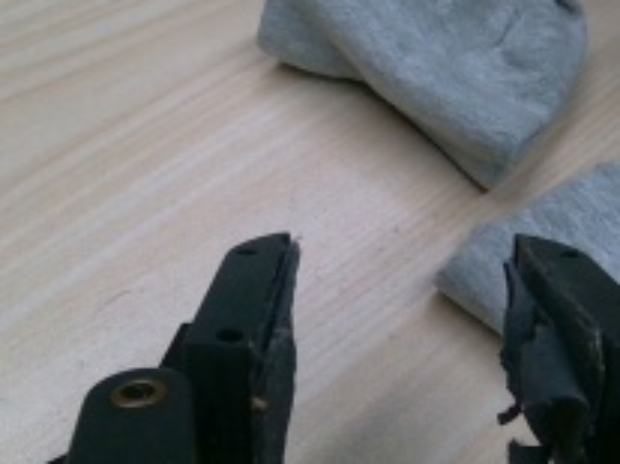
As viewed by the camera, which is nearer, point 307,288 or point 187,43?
point 307,288

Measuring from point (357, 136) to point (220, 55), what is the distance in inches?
1.99

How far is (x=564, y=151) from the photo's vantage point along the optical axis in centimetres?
17.7

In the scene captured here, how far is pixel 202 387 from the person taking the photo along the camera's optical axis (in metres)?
0.069

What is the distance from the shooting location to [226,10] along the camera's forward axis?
8.18 inches

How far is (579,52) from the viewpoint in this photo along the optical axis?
0.179 meters

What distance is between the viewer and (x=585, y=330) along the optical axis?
0.074 meters

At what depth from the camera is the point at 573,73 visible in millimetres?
176

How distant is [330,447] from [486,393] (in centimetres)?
3.5

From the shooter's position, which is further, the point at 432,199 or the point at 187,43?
the point at 187,43

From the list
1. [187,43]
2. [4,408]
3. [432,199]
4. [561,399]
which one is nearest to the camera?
[561,399]

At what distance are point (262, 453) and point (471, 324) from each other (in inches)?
3.37

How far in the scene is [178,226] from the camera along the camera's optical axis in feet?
0.522

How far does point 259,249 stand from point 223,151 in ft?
0.287

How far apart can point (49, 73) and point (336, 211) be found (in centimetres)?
9.3

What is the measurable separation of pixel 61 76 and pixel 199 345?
144 millimetres

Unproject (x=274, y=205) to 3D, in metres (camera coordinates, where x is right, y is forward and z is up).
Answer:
(-0.009, 0.163, 0.007)

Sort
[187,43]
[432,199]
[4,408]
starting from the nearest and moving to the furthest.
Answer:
1. [4,408]
2. [432,199]
3. [187,43]

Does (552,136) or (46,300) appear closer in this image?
(46,300)

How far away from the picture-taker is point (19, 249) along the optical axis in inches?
6.07

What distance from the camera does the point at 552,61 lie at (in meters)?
0.173

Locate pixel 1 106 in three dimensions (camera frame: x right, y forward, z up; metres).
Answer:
(-0.083, 0.181, 0.034)

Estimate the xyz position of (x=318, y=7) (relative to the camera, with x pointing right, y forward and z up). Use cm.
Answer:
(0.3, 16.6, 5.6)
